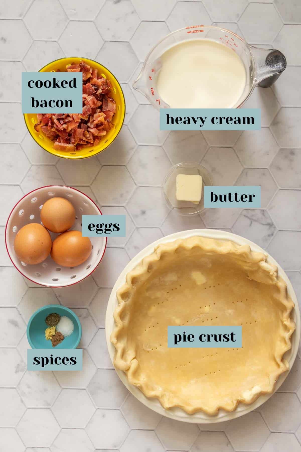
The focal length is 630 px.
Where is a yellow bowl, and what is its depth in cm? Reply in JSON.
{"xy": [116, 119], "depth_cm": 83.2}
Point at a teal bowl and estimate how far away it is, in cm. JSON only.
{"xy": [41, 326], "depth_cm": 87.9}
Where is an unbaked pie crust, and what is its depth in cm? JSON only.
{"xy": [202, 303], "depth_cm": 86.0}
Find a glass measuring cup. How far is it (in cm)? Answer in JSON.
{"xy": [247, 54], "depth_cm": 82.1}
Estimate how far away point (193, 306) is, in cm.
85.9
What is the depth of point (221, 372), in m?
0.85
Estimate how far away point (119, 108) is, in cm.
82.7
